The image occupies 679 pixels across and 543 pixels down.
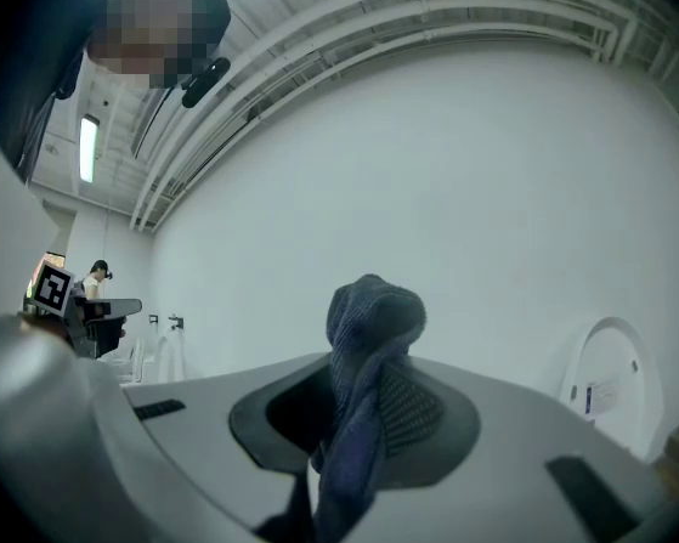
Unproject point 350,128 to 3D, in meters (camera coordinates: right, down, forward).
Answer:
(0.042, -0.705, 0.763)

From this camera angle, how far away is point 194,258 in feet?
4.366

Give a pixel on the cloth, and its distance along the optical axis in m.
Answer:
[369,377], 0.091 m

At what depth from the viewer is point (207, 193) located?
56.50 inches

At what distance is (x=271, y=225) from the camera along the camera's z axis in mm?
894

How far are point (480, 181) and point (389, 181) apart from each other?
1.064 ft

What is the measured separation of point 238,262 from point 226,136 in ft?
3.987

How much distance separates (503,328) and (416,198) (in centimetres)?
49.5

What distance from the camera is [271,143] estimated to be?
41.65 inches

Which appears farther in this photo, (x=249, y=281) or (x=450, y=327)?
(x=249, y=281)

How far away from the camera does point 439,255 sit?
0.514 metres

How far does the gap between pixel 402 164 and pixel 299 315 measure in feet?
2.341

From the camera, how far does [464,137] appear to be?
506mm

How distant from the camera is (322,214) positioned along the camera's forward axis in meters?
0.749

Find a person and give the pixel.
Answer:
(95,281)

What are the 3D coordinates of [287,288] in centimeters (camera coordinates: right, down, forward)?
(-22.3, 7.3, 77.6)

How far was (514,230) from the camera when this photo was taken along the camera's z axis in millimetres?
408

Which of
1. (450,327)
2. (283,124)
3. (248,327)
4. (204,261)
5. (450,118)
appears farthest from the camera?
(204,261)

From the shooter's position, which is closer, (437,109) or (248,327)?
(437,109)
